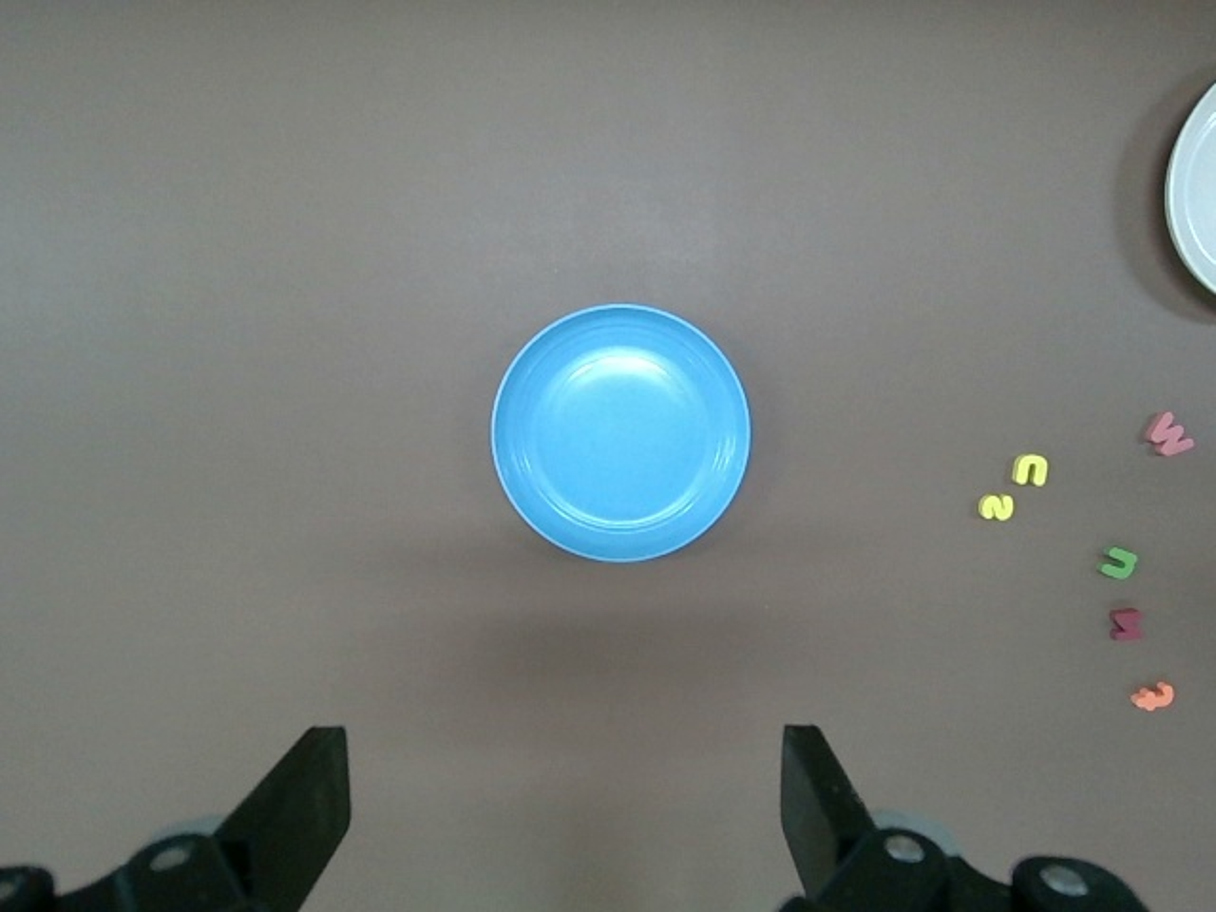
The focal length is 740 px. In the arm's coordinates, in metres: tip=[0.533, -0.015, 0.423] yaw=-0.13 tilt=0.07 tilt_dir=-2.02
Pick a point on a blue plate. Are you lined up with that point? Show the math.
Blue plate: pixel (622, 432)
Where the gripper would land: (613, 458)
Offset right in the image ~ 0.007 m
Offset up in the image ~ 0.020 m
Image right, in the arm's axes = (cos(yaw), sin(yaw)) = (cos(-0.13), sin(-0.13)) = (0.992, -0.130)
Image up, in the arm's axes = (-sin(yaw), cos(yaw)) = (0.130, 0.992)
Move = offset right * image right + offset up * image up = 0.007 * (0.992, -0.130) + 0.020 * (0.130, 0.992) = (0.010, 0.019) m
Goal = tip + move = (0.533, -0.015) + (0.010, 0.019) = (0.543, 0.004) m
Distance to move = sqrt(0.010**2 + 0.019**2) = 0.021 m
Lined up (within 0.02 m)? 0.021 >= 0.02, so no
